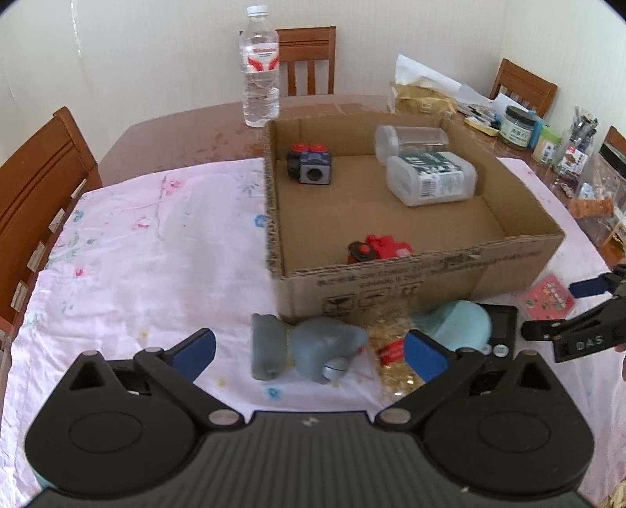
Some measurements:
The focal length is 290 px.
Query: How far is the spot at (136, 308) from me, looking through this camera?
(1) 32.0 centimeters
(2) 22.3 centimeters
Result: 2
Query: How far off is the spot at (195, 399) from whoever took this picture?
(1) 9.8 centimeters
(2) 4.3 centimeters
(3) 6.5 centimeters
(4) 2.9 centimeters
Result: 3
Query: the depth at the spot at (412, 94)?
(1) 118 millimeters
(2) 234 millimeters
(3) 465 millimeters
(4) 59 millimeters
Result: 3
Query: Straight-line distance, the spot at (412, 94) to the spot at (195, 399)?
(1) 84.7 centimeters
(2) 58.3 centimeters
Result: 2
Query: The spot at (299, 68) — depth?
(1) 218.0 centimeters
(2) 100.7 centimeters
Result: 2
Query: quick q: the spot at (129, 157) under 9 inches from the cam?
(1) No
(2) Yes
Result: 1
